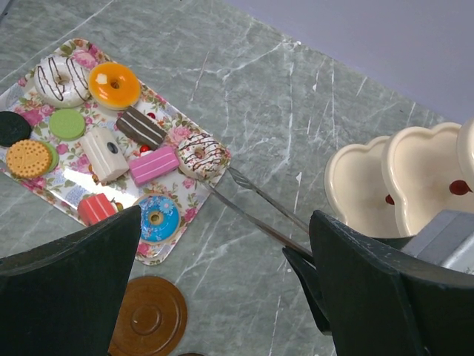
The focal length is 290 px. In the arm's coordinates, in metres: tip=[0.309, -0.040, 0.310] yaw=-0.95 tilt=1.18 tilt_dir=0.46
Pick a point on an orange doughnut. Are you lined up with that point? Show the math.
Orange doughnut: pixel (114, 85)
Where the gripper would land if lowered straight down: (157, 240)
Offset right in the image ≈ -0.079 m
Offset up in the image ≈ 0.219 m
Image right, in the arm's axes = (cos(yaw), sin(yaw)) = (cos(-0.95), sin(-0.95)) = (0.582, -0.813)
Image up, in the arm's axes = (-sin(yaw), cos(yaw)) = (0.813, 0.582)
Move = offset right × image right + offset up × image up = -0.079 × (0.582, -0.813) + 0.219 × (0.813, 0.582) = (0.132, 0.192) m
Target = tip + move = (0.309, -0.040) + (0.132, 0.192) = (0.441, 0.152) m
Length of the move = √(0.132² + 0.192²) = 0.233 m
Lined up (within 0.02 m)? 0.233 ≥ 0.02, so no
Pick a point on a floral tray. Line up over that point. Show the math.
Floral tray: pixel (69, 183)
Where the gripper would land if lowered straight down: (157, 240)
Offset right in the image ≈ -0.119 m
Offset up in the image ≈ 0.071 m
Image right, in the arm's axes = (cos(yaw), sin(yaw)) = (cos(-0.95), sin(-0.95)) = (0.582, -0.813)
Image up, in the arm's axes = (-sin(yaw), cos(yaw)) = (0.813, 0.582)
Move = offset right × image right + offset up × image up = -0.119 × (0.582, -0.813) + 0.071 × (0.813, 0.582) = (-0.012, 0.138) m
Target = tip + move = (0.309, -0.040) + (-0.012, 0.138) = (0.297, 0.098) m
Length of the move = √((-0.012)² + 0.138²) = 0.139 m
Lined up before moving (within 0.02 m)? 0.139 ≥ 0.02, so no
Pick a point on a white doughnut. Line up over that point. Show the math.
White doughnut: pixel (60, 78)
Where the gripper would land if lowered straight down: (157, 240)
Offset right in the image ≈ -0.146 m
Offset up in the image ≈ 0.207 m
Image right, in the arm's axes = (cos(yaw), sin(yaw)) = (cos(-0.95), sin(-0.95)) = (0.582, -0.813)
Image up, in the arm's axes = (-sin(yaw), cos(yaw)) = (0.813, 0.582)
Move = offset right × image right + offset up × image up = -0.146 × (0.582, -0.813) + 0.207 × (0.813, 0.582) = (0.083, 0.239) m
Target = tip + move = (0.309, -0.040) + (0.083, 0.239) = (0.392, 0.199) m
Length of the move = √(0.083² + 0.239²) = 0.253 m
Lined up before moving (within 0.02 m)? 0.253 ≥ 0.02, so no
